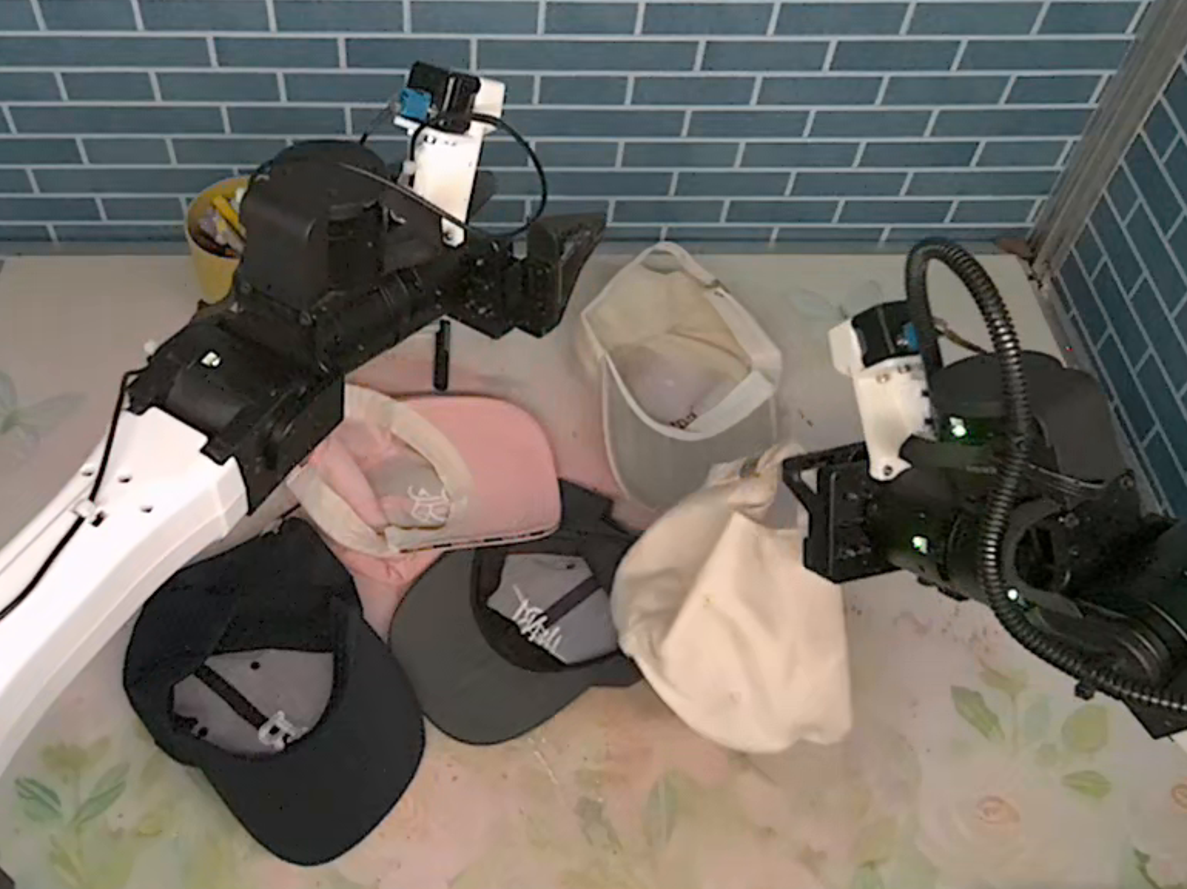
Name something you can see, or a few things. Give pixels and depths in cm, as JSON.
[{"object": "black baseball cap", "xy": [363, 721], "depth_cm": 87.9}]
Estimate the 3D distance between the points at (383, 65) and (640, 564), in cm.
55.7
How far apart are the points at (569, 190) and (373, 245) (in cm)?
68.5
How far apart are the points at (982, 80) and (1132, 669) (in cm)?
80.4
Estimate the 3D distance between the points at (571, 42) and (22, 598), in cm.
77.0
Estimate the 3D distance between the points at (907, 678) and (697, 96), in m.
0.567
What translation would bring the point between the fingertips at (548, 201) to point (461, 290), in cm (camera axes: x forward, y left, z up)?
-7.1, 5.3, -5.9
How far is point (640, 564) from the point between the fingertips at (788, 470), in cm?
13.0
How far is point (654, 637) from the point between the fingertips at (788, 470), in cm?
13.3
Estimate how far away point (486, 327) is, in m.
0.644
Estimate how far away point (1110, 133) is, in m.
1.130
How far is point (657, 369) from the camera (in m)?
1.129
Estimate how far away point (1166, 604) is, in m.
0.450
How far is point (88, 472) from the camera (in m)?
0.504
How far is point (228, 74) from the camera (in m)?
1.098
